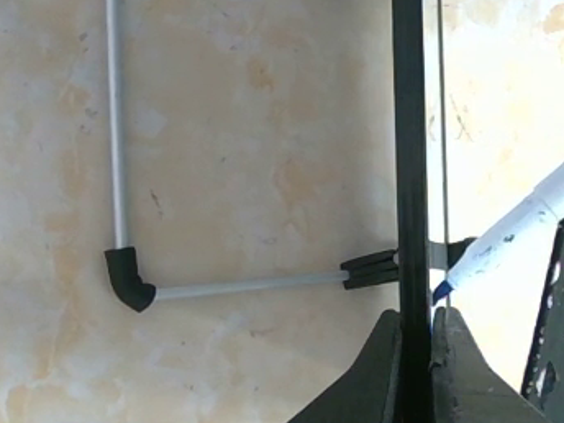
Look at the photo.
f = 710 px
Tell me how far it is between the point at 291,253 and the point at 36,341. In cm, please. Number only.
10.6
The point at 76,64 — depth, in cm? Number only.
28.2
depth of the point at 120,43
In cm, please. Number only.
29.0
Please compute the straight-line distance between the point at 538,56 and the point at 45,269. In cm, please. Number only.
29.6
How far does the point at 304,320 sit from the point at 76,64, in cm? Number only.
13.8
